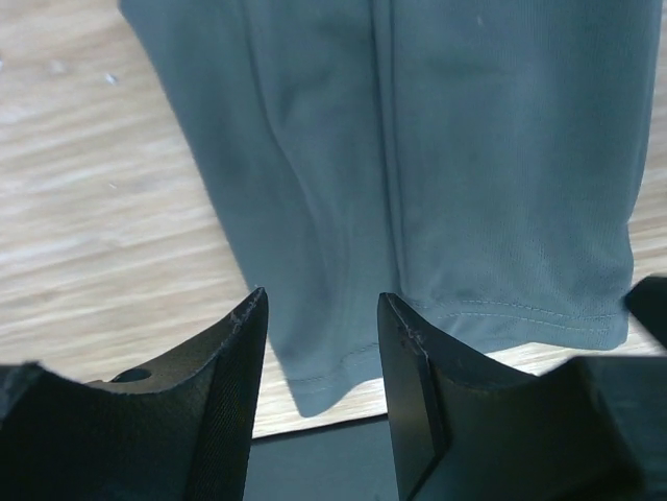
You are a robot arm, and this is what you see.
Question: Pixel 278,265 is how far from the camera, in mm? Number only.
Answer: 190

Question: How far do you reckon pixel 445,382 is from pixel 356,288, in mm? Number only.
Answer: 125

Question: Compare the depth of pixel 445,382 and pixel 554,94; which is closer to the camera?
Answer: pixel 445,382

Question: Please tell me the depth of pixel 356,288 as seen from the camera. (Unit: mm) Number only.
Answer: 194

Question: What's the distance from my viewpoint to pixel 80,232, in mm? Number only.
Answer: 185

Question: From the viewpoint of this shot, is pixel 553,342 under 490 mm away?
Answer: yes

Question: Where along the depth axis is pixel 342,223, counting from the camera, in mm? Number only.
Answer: 182

